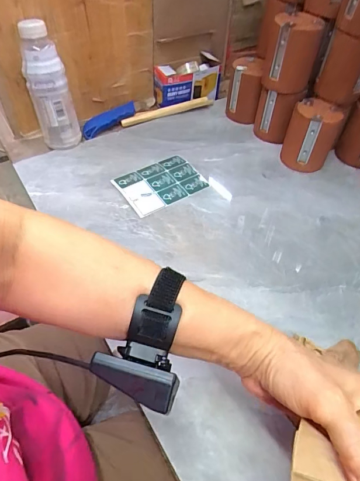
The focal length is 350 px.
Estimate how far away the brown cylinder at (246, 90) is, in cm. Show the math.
Opposite edges: (250, 56), (239, 123)
Physical span ≈ 13.8 cm
Apparent span = √((250 - 239)² + (123 - 56)²) = 68 px
Distance from the camera = focal length × physical span / apparent span = 350 × 13.8 / 68 = 71.0 cm
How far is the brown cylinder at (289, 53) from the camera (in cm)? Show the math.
Opposite edges: (303, 12), (278, 93)
Physical span ≈ 14.3 cm
Apparent span = √((303 - 278)² + (93 - 12)²) = 85 px
Distance from the camera = focal length × physical span / apparent span = 350 × 14.3 / 85 = 58.9 cm
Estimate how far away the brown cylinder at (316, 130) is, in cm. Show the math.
Opposite edges: (324, 101), (295, 171)
Physical span ≈ 13.4 cm
Apparent span = √((324 - 295)² + (171 - 101)²) = 76 px
Distance from the camera = focal length × physical span / apparent span = 350 × 13.4 / 76 = 61.7 cm
